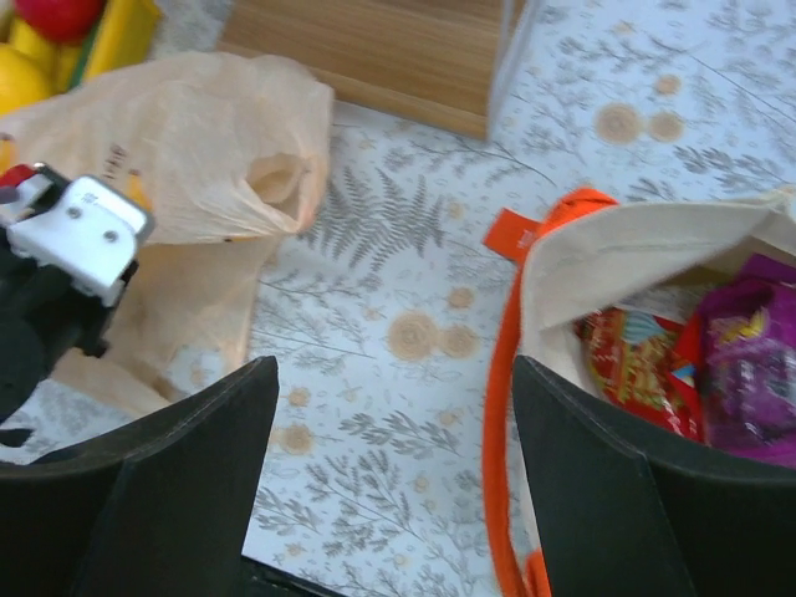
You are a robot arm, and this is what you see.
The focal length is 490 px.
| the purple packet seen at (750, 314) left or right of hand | right |
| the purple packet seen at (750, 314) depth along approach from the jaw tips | 87 millimeters |
